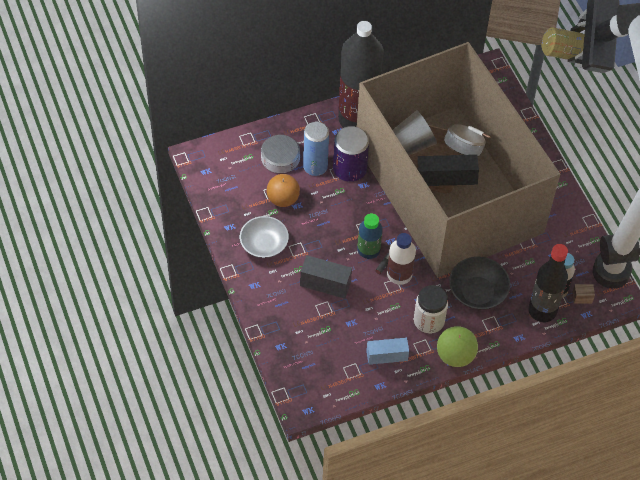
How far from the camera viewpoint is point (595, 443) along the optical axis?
9.959 feet

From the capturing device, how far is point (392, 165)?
125.14 inches

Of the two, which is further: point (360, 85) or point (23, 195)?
point (23, 195)

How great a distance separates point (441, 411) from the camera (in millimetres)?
2632

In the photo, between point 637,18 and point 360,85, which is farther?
point 360,85

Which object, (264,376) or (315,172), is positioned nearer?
(264,376)

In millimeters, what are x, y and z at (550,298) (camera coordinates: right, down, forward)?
(462, 117, 3046)

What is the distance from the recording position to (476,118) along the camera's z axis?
334.5 centimetres

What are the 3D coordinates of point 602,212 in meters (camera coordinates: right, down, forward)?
(0.807, -0.079, 4.342)

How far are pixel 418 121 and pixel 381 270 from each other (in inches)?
12.88

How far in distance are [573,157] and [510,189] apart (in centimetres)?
119.5

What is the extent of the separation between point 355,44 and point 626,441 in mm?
987

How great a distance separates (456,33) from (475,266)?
0.656 meters

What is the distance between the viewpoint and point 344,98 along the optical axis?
10.816 ft

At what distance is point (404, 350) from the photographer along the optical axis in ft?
9.972

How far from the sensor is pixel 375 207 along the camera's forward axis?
327.2 cm

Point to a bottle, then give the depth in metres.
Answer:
(370,237), 3.134 metres

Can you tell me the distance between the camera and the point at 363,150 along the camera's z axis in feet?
10.567

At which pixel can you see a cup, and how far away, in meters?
[414, 134], 3.214 meters
